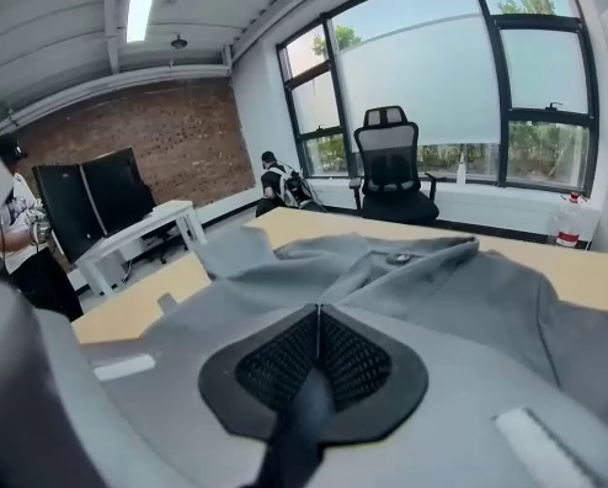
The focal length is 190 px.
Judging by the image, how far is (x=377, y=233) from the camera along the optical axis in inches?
13.89

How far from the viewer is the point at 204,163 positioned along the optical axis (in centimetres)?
271.8

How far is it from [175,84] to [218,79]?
758mm

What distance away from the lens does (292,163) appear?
263.0cm

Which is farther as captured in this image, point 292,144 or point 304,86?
point 292,144

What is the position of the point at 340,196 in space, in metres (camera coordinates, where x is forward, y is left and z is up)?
(2.168, -0.441, 0.574)

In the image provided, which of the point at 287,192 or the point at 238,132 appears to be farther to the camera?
the point at 238,132

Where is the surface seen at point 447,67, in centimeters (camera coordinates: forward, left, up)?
(87.9, -123.5, 150.1)

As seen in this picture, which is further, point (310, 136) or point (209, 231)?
point (209, 231)

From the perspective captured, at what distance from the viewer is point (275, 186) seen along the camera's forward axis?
1920mm

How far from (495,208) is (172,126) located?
13.391 feet

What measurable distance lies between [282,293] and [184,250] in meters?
2.62

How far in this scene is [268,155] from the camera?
2.01 metres

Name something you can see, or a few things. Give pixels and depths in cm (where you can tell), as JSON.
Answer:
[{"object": "bottle", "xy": [570, 218]}, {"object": "office chair", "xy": [396, 164], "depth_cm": 125.0}, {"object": "shirt", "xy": [440, 275]}]

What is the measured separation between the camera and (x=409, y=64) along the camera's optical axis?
42.73 inches

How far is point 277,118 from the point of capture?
2.25m

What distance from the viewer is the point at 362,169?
215.9 centimetres

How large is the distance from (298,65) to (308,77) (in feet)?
1.02
